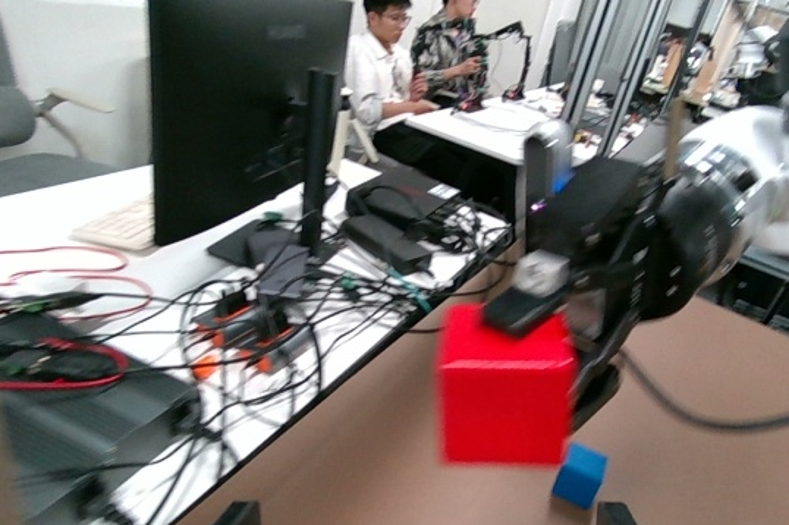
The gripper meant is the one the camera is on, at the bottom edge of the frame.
Question: fingertips to the red block, forward component along the gripper's pointing direction only?
Answer: 0.080 m

Question: Which way should you move, and how far in each direction, so you point directly at the red block?
Answer: 0.027 m right / 0.011 m up

